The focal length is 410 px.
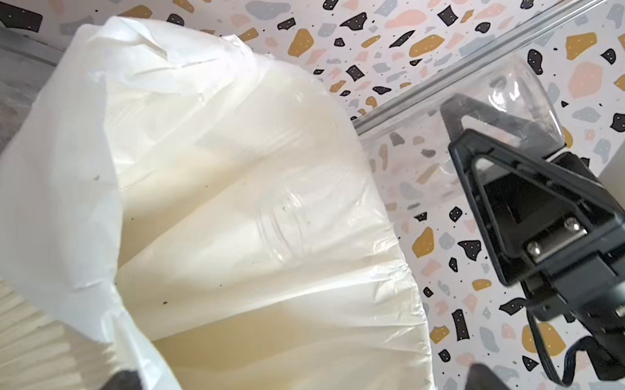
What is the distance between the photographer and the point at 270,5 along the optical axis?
546mm

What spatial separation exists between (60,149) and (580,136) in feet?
2.664

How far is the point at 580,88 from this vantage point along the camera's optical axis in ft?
2.369

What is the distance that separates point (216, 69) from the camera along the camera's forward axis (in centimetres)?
21.4

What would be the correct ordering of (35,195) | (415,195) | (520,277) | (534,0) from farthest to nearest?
(415,195) → (534,0) → (520,277) → (35,195)

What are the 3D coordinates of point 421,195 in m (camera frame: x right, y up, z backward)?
(0.225, 0.001, -0.863)

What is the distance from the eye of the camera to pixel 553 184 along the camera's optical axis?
0.196 m

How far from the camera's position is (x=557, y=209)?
0.651ft

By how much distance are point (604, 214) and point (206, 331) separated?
308mm

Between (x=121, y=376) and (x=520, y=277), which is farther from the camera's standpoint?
(x=520, y=277)

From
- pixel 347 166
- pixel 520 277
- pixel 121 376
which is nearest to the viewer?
pixel 121 376

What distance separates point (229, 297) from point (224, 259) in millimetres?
29

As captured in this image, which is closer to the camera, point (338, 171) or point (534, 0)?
point (338, 171)

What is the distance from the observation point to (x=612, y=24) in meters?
0.697

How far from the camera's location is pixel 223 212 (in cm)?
34.3

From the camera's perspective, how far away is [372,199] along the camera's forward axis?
0.330 meters

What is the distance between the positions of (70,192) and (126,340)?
4.7 cm

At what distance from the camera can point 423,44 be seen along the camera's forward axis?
0.732m

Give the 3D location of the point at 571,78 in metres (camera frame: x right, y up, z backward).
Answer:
(0.464, 0.199, -0.729)

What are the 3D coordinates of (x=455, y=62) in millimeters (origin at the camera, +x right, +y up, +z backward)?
(288, 254, -819)

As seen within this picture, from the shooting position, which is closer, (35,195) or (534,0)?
(35,195)

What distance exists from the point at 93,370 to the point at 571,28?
86.8 cm

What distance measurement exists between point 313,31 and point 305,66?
8.3 centimetres
